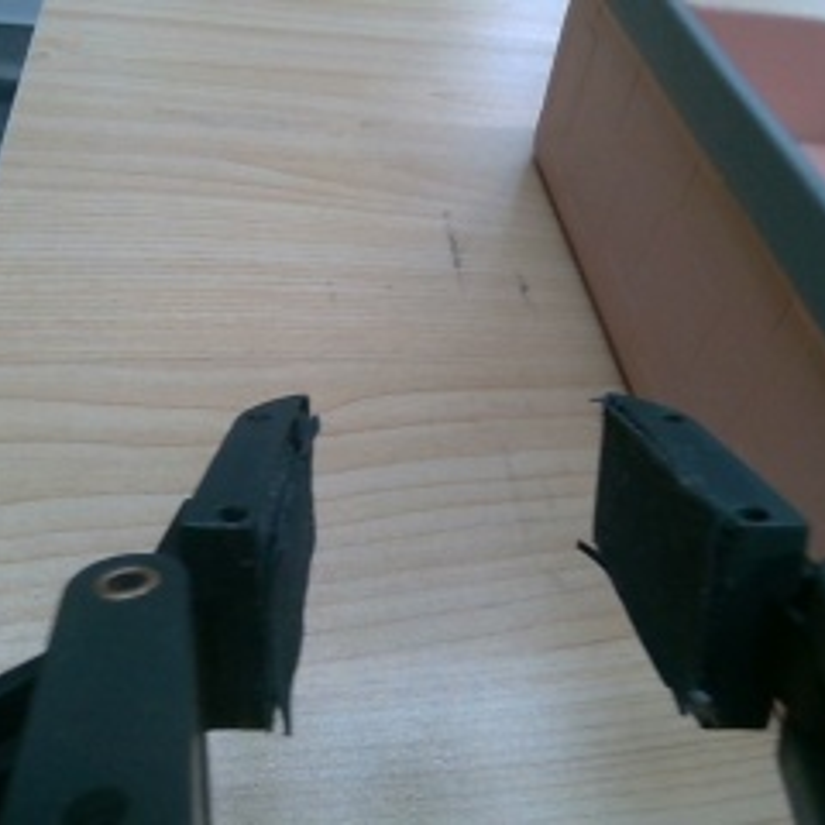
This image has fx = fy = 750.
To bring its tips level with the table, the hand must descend 71 millimeters.
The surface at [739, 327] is 52 millimeters above the table.
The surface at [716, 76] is 87 millimeters above the table.
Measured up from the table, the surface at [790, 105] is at 18 millimeters.
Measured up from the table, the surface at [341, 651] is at 0 millimeters.
